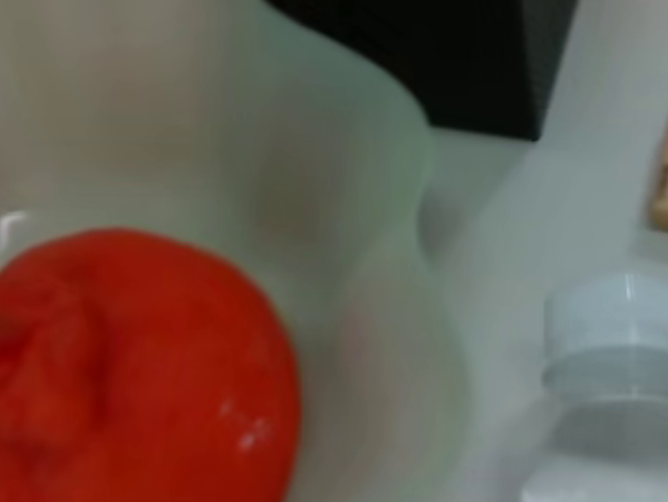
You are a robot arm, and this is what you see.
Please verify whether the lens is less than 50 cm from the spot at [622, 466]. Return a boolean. true
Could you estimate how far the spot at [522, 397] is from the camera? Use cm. Its depth is about 25.8 cm.
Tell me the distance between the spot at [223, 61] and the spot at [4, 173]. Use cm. Straight line: 7.8 cm.
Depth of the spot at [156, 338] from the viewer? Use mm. Estimated at 231 mm.
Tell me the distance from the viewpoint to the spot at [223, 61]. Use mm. That's 273 mm.
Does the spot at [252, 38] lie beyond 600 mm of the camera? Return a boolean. false
